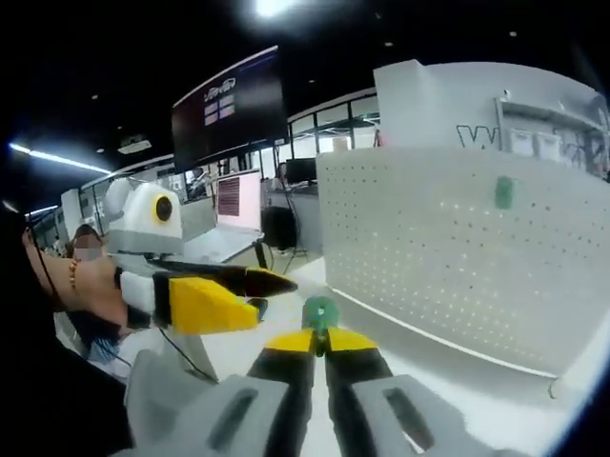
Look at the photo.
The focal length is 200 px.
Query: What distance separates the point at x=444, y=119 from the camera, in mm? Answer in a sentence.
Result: It's about 1949 mm away.
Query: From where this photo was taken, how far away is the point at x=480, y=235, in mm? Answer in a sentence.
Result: It's 229 mm away.
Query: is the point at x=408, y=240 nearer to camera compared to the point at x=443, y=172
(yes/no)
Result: No.
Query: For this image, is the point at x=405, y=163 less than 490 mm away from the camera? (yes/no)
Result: Yes.
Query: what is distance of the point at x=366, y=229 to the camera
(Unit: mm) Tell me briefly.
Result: Looks like 406 mm.
